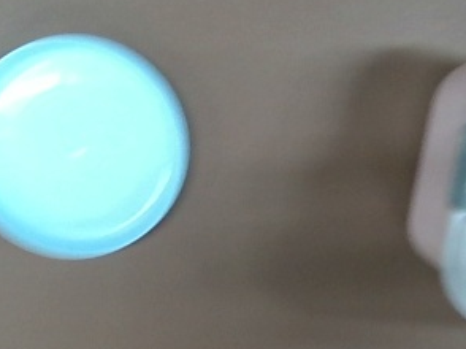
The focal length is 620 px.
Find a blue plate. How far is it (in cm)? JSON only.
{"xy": [70, 130], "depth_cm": 52.9}
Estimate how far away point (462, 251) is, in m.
0.452
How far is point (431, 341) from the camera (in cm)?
63.9
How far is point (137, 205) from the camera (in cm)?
55.1
